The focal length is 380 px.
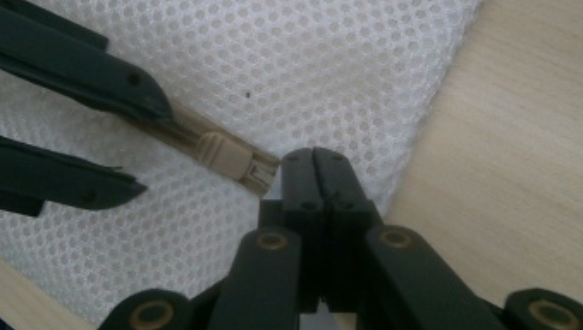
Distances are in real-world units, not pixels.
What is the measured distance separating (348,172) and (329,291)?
0.026m

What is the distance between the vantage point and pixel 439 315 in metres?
0.051

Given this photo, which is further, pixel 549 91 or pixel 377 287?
pixel 549 91

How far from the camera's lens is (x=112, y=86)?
99 mm

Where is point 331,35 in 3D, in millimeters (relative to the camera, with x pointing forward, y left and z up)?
(116, -12, 40)

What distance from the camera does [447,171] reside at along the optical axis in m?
0.113

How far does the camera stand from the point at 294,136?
0.389 feet

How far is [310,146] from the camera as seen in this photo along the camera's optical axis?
111mm

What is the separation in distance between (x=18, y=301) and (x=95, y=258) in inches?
1.64

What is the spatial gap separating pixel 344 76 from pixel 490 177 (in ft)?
0.170

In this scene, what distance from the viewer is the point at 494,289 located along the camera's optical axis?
112mm

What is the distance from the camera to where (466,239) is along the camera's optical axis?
112 mm

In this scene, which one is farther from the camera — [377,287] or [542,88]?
[542,88]

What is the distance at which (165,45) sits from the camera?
0.124 m

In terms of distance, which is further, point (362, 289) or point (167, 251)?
point (167, 251)

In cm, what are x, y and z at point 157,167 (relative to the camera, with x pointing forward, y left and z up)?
(12.7, 4.6, -0.1)

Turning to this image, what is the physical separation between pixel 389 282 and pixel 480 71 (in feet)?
0.263

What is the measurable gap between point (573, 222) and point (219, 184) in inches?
4.09

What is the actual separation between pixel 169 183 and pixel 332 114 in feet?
0.196

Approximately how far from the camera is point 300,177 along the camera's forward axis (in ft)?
0.279

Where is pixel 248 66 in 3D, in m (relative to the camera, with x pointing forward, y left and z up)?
(0.120, 0.014, 0.032)
